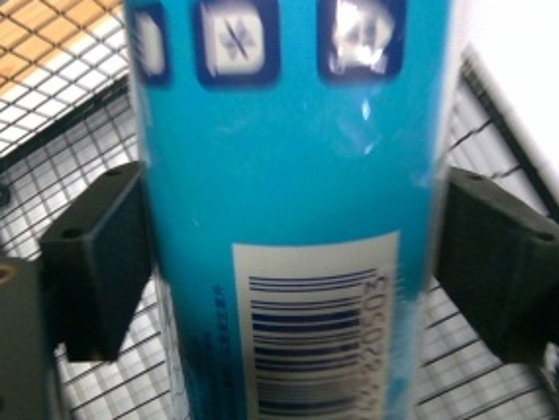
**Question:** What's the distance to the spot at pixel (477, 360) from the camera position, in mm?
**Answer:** 176 mm

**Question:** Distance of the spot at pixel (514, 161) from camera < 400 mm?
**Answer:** yep

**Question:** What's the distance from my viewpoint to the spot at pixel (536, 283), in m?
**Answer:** 0.074 m

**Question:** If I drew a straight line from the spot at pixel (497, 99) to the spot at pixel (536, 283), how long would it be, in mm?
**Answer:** 133 mm

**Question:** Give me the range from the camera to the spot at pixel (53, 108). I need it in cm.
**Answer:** 20.9 cm

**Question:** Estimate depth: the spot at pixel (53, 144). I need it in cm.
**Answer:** 21.3 cm

